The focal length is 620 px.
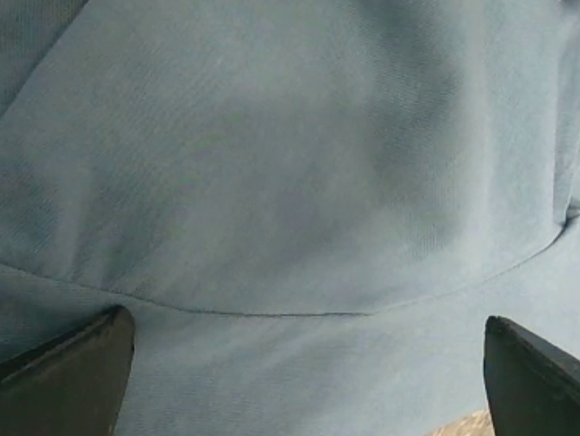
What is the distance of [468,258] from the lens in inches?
8.96

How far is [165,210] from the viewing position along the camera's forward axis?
0.503ft

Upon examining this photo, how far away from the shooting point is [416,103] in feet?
0.600

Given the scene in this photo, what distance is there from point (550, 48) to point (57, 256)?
0.172 meters

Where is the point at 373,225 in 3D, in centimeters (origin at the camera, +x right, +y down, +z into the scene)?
(2.7, 0.2, 19.8)

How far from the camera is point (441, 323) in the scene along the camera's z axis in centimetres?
24.3

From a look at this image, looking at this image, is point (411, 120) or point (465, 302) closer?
point (411, 120)

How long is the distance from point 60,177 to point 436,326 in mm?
161

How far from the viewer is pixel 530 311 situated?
0.289 metres

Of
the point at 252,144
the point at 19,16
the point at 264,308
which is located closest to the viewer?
the point at 19,16

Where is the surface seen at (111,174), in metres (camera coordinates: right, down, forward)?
(-0.040, -0.010, 0.142)

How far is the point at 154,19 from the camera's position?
136 mm

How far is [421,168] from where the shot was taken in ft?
0.635

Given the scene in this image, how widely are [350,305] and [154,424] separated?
73 millimetres

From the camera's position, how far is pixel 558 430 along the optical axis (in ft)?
0.312

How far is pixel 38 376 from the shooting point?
0.105 metres

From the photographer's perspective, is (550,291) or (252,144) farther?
(550,291)

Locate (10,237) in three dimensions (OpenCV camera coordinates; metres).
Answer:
(-0.059, 0.004, 0.133)

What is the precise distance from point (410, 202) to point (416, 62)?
4.6 centimetres

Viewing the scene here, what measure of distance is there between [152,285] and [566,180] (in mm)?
183

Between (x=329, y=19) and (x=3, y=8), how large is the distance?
7.8 centimetres

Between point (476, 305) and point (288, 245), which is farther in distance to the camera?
point (476, 305)

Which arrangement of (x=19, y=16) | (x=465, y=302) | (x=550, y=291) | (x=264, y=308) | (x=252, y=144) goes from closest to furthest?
(x=19, y=16) < (x=252, y=144) < (x=264, y=308) < (x=465, y=302) < (x=550, y=291)
